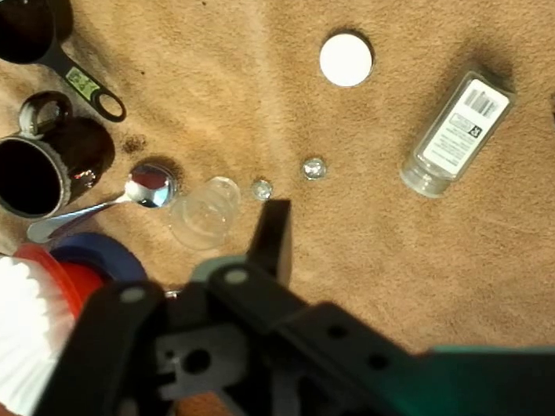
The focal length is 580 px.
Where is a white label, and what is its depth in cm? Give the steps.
Location: (464, 123)
Edge pixels: (438, 166), (492, 88)
Size in the image = sqrt((492 - 438)^2 + (166 - 88)^2) = 95 px
Actual size ≈ 7.1 cm
Distance = focal length * actual size / size in the image = 580 * 7.1 / 95 = 43.3 cm
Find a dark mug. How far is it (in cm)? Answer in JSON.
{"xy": [85, 160], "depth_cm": 50.0}
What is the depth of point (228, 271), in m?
0.115
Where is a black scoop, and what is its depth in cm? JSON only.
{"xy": [5, 12], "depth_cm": 50.8}
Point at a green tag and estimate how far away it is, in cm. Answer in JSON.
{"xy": [82, 84], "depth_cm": 48.7}
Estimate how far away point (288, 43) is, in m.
0.469
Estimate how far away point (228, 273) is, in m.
0.115
